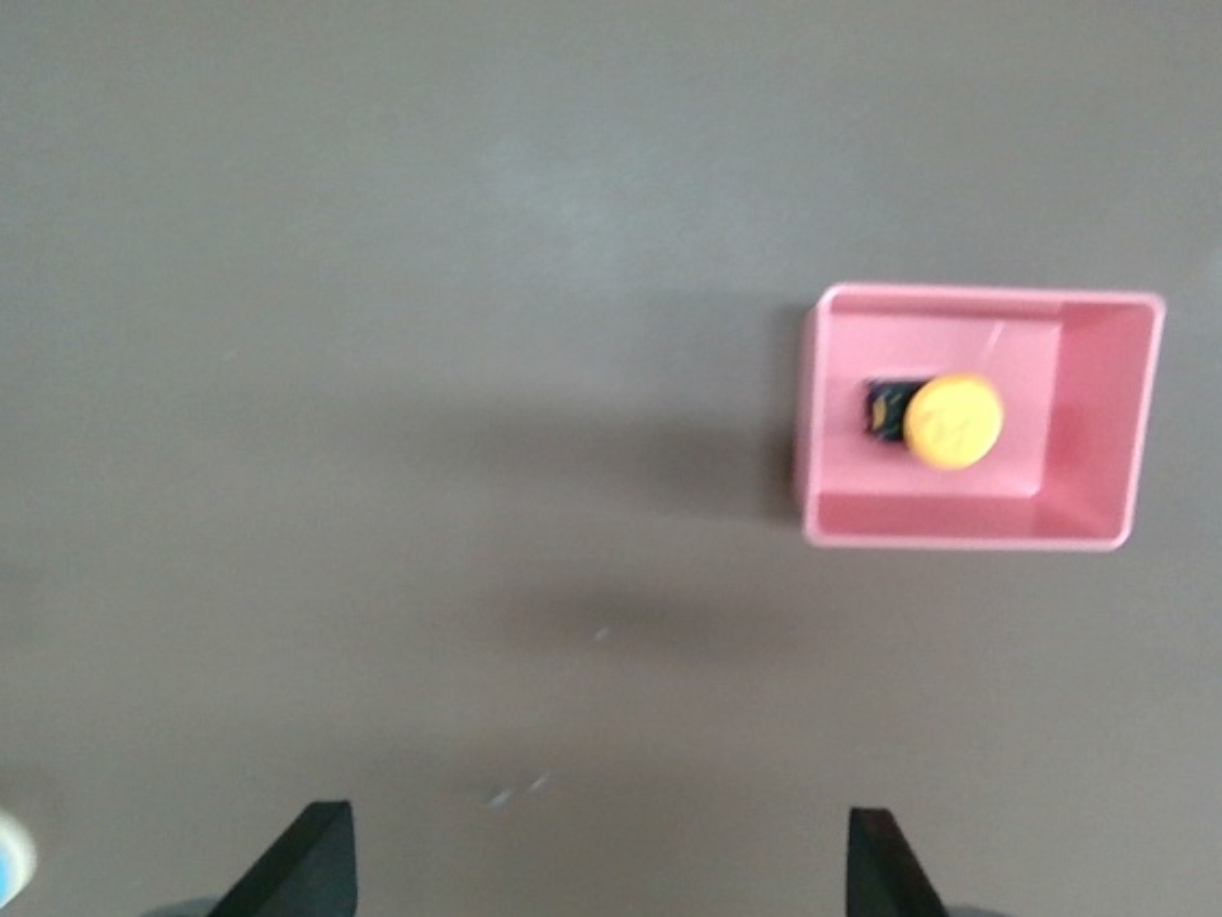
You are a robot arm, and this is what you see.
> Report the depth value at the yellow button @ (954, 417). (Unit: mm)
342 mm
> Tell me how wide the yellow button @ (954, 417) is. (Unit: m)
0.041 m
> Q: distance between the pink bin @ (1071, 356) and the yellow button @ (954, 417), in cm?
10.9 cm
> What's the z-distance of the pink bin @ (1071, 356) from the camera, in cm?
40.6 cm
